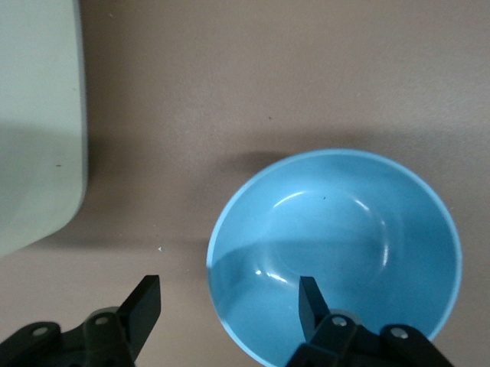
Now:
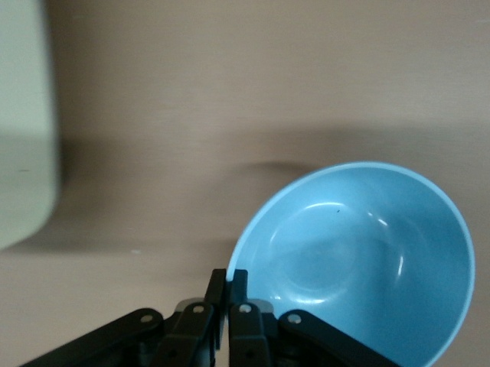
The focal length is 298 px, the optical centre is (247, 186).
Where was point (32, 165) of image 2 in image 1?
[65, 161]
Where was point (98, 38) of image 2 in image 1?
[126, 39]
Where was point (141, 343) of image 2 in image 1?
on the gripper
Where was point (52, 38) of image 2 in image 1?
[82, 39]
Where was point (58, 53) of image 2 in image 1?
[87, 54]
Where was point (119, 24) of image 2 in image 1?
[147, 26]
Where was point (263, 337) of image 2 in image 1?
on the gripper
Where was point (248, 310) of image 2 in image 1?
on the gripper
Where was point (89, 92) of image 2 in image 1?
[117, 91]
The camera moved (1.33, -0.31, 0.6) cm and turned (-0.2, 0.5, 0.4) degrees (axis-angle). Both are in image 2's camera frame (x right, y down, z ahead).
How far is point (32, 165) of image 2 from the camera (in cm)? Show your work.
In image 1: (65, 161)
Lens distortion: small
With the camera's turn undone = (65, 161) rotated by (0.2, -0.5, -0.4) degrees = (61, 161)
Disparity in x = 61 - 32 = 29 px
Pixels from centre = 61 - 247 = -186 px
Depth = (focal length * move right - pixels from centre * move ahead) / disparity = (298 * 1.33 - (-186) * 0.6) / 29 = (396.34 - (-111.6)) / 29 = 507.94 / 29 = 17.5 cm
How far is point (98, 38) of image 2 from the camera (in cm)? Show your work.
In image 1: (126, 39)
Lens distortion: small
With the camera's turn undone = (126, 39) rotated by (0.2, -0.5, -0.4) degrees = (122, 38)
Disparity in x = 122 - 98 = 24 px
Pixels from centre = 122 - 247 = -125 px
Depth = (focal length * move right - pixels from centre * move ahead) / disparity = (298 * 1.33 - (-125) * 0.6) / 24 = (396.34 - (-75)) / 24 = 471.34 / 24 = 19.6 cm
